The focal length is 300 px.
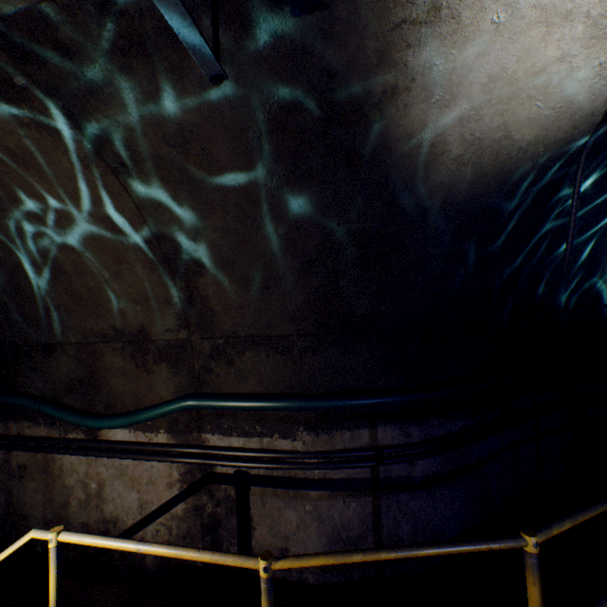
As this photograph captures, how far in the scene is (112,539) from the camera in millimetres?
1629

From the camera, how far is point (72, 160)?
2.18m

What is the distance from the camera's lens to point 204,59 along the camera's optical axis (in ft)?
3.87

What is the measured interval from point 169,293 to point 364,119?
2217mm

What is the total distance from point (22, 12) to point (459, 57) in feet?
7.09

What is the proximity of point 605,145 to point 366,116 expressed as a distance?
215 centimetres

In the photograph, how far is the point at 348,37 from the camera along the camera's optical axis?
1.52 meters

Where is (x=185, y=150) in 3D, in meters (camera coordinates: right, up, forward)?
(-0.79, 1.03, 2.04)

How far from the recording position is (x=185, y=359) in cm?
307

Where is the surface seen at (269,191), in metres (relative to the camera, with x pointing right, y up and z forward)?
(-0.24, 0.81, 2.20)

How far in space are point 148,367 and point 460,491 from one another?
3.45 m

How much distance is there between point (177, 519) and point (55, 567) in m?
1.59

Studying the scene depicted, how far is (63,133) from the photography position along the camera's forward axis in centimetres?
201

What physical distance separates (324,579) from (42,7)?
169 inches

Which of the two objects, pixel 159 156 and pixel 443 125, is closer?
pixel 443 125

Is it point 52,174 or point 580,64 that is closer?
point 580,64

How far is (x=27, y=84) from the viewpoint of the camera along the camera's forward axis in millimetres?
1740

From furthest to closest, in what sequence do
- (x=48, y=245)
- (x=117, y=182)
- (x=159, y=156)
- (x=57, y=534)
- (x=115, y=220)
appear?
1. (x=48, y=245)
2. (x=115, y=220)
3. (x=117, y=182)
4. (x=159, y=156)
5. (x=57, y=534)

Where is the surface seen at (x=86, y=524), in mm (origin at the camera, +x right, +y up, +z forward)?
(-2389, -2431, 3346)

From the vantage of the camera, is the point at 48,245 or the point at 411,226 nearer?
the point at 411,226

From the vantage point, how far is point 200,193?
89.7 inches

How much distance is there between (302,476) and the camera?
280cm

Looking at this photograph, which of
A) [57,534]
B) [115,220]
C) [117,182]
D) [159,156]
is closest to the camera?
[57,534]
